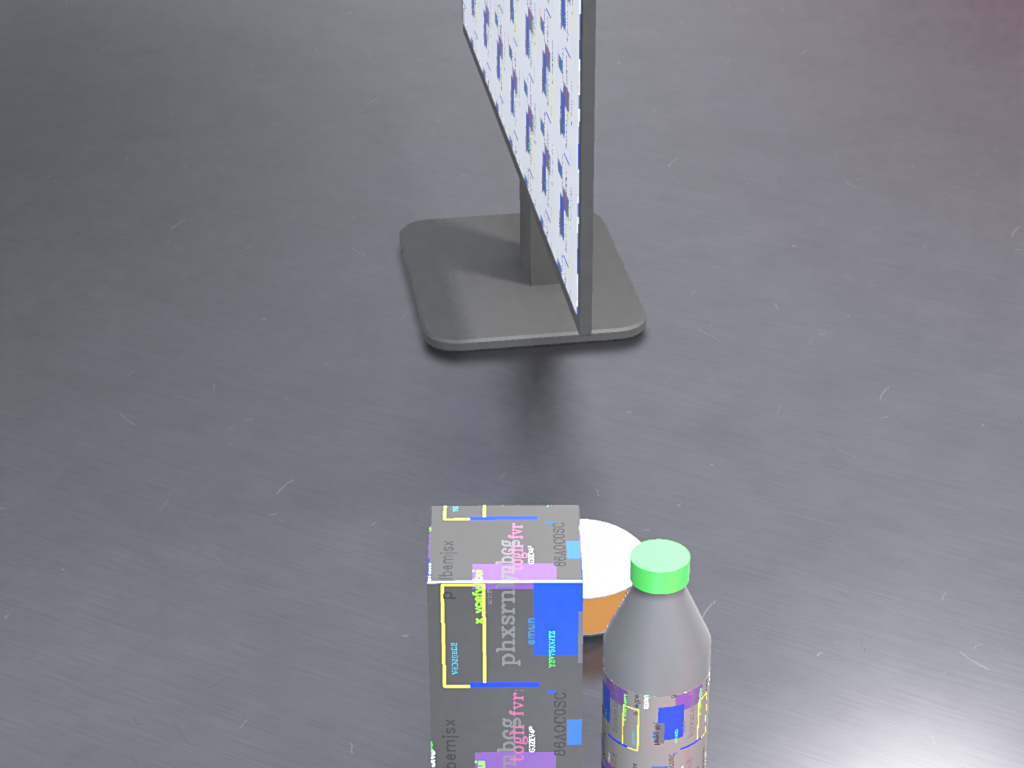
I'm trying to figure out how much farther back point (769,113) is than the monitor at (552,155). Any idea?
a: 2.25 meters
b: 0.56 meters
c: 0.28 meters
d: 1.12 meters
b
I'm trying to figure out how much farther back point (862,106) is than point (528,70). Any idea?
a: 0.49 meters
b: 0.96 meters
a
I'm trying to figure out how much farther back point (821,303) is than the bottle at (656,667). Any idea?
a: 0.61 meters
b: 0.92 meters
a
I'm trying to figure out how much farther back point (511,216) is than point (594,655). Any idea?
a: 0.90 meters
b: 0.52 meters
b
What's the depth to point (52,125)?
a: 3.71 meters
b: 1.16 meters
c: 2.07 meters
d: 0.64 meters
c
Taking depth into account, what's the distance between the monitor at (552,155) and the bottle at (656,667)?
a: 0.49 meters
b: 0.30 meters
a
Estimate the true distance between point (511,216) and point (52,125).
a: 1.16 meters
b: 0.31 meters
c: 0.74 meters
d: 0.48 meters
d
